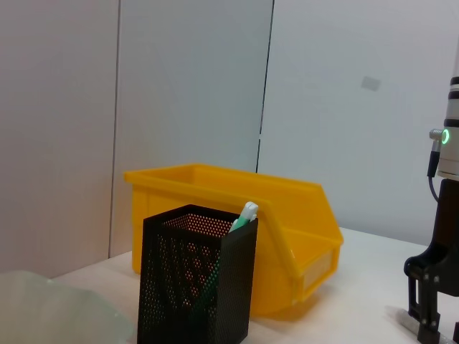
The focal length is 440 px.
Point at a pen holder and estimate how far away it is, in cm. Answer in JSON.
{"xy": [197, 280], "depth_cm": 33.3}
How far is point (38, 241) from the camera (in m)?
0.463
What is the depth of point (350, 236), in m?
0.745
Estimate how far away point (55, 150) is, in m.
0.464
